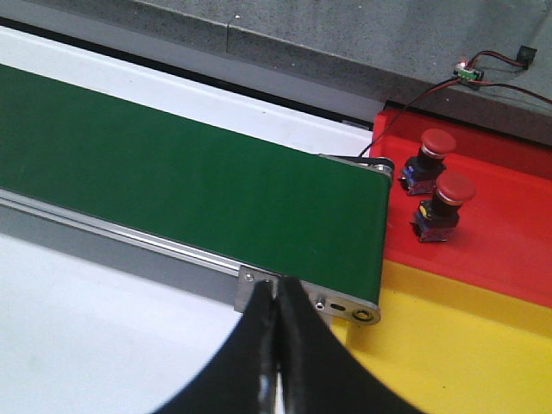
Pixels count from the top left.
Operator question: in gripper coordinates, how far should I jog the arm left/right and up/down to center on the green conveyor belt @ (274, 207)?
0.004 meters to the left, 0.069 meters down
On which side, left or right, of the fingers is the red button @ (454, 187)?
right
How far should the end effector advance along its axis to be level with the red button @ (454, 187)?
0.294 meters
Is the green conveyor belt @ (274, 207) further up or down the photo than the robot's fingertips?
up
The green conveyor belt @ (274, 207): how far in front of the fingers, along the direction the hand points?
0.250 meters
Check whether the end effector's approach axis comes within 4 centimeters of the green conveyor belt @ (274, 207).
no
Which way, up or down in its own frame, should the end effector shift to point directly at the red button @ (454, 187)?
down
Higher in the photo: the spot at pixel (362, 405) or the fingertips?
the fingertips
